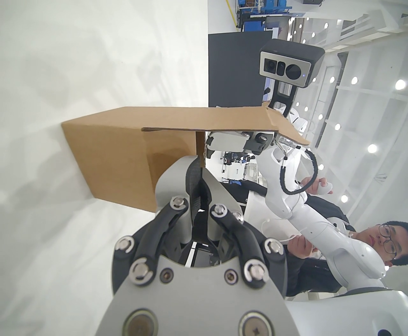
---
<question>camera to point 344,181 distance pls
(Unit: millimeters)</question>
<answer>5458 millimetres.</answer>
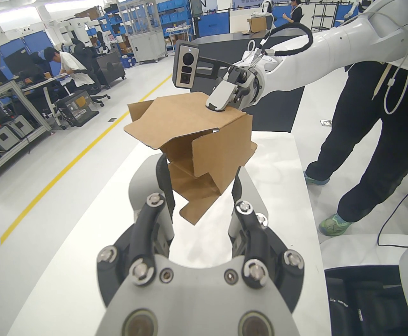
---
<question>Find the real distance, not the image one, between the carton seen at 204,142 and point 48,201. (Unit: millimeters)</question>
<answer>1928 millimetres.</answer>
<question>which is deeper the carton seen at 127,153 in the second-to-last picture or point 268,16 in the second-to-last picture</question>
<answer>Point 268,16 in the second-to-last picture.</answer>
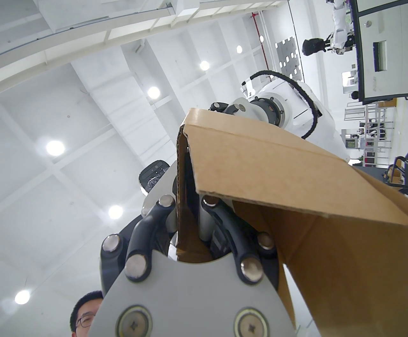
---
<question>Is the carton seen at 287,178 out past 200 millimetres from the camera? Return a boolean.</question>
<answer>False</answer>
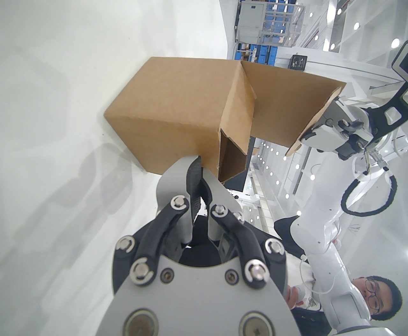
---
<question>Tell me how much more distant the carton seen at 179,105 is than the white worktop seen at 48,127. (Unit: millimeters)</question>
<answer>36 millimetres.</answer>
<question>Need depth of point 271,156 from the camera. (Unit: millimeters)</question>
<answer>6712 millimetres.</answer>
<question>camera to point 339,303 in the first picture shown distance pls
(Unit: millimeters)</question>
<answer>297 millimetres.</answer>
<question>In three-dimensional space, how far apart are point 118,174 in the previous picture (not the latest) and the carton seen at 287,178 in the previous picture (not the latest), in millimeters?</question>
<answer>3575 millimetres.</answer>
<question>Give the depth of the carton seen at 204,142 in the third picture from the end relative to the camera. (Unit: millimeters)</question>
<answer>143 millimetres.</answer>
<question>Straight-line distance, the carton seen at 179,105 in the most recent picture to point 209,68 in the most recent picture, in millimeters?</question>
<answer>51 millimetres.</answer>
